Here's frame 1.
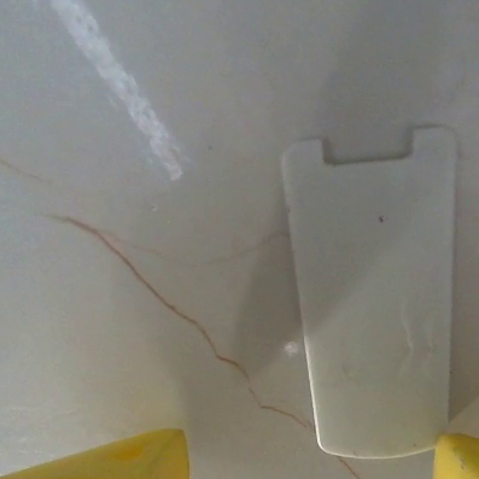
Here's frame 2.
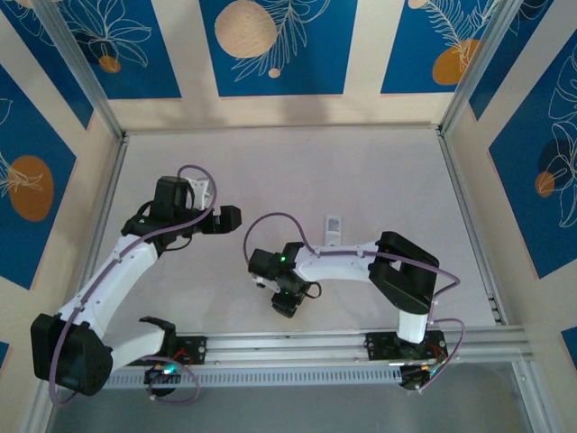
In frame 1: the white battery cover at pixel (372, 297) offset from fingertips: 10 millimetres to the right; 35 millimetres up; 1 millimetre forward
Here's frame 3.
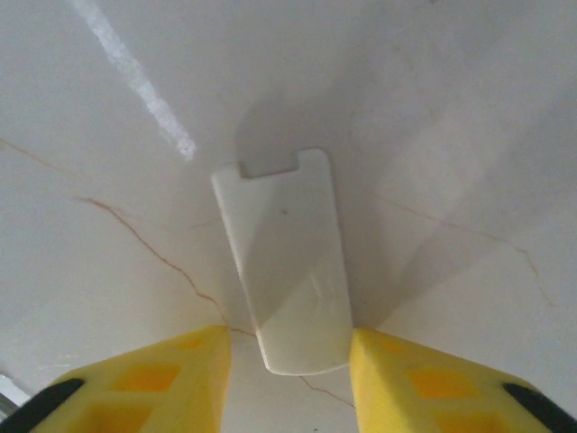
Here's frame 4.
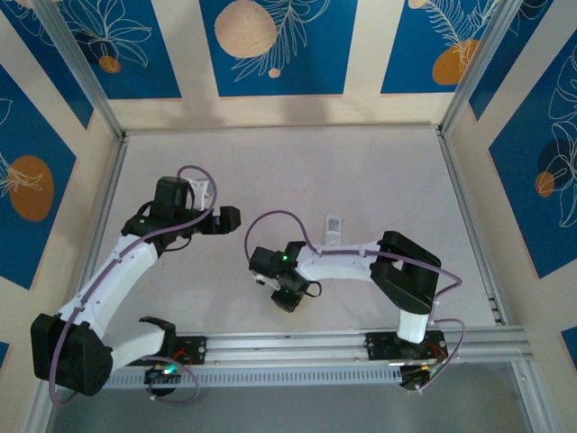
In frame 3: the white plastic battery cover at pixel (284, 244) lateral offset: 2 millimetres to the left
